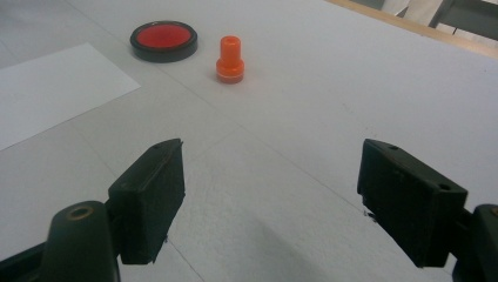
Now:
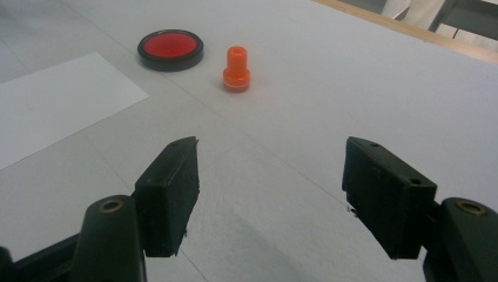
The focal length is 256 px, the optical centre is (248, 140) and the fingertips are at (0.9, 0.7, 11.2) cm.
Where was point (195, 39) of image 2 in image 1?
[189, 30]
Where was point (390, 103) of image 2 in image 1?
[387, 96]
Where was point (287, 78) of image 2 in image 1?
[282, 69]
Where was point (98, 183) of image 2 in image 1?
[85, 172]
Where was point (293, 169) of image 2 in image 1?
[286, 160]
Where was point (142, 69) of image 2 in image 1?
[134, 60]
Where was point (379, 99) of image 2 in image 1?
[376, 91]
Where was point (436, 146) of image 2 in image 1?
[434, 137]
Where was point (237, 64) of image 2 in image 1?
[230, 54]
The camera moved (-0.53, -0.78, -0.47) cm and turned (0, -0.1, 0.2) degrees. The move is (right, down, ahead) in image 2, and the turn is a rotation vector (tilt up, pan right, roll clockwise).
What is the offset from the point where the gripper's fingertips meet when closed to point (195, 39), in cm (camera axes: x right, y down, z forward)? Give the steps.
Match in image 1: (189, 30)
Lens distortion: small
Without the rotation = (189, 30) rotated by (0, 0.1, -0.2) degrees = (189, 30)
Parallax in y = 30 - 39 = -9 px, too small to triangulate
Estimated depth ~ 28.5 cm
Right of the camera = (x - centre x) * depth / focal length = (195 - 248) * 28.5 / 256 = -5.9 cm
Down from the camera = (y - centre y) * depth / focal length = (39 - 140) * 28.5 / 256 = -11.2 cm
From the fingertips = (right, down, depth) - fingertips = (-5.9, -11.2, 28.5) - (0.9, 0.7, 11.2) = (-6.8, -11.9, 17.3) cm
Would the fingertips close on that exact spot? no
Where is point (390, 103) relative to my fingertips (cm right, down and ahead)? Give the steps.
Match in image 1: (387, 96)
Lens distortion: small
Without the rotation = (387, 96) rotated by (0, 0.1, -0.2) degrees = (387, 95)
Parallax in y = 95 - 103 = -8 px, too small to triangulate
Estimated depth ~ 24.6 cm
Right of the camera = (x - centre x) * depth / focal length = (390 - 248) * 24.6 / 256 = 13.6 cm
Down from the camera = (y - centre y) * depth / focal length = (103 - 140) * 24.6 / 256 = -3.6 cm
From the fingertips = (right, down, depth) - fingertips = (13.6, -3.6, 24.6) - (0.9, 0.7, 11.2) = (12.7, -4.3, 13.4) cm
Would the fingertips close on that exact spot? no
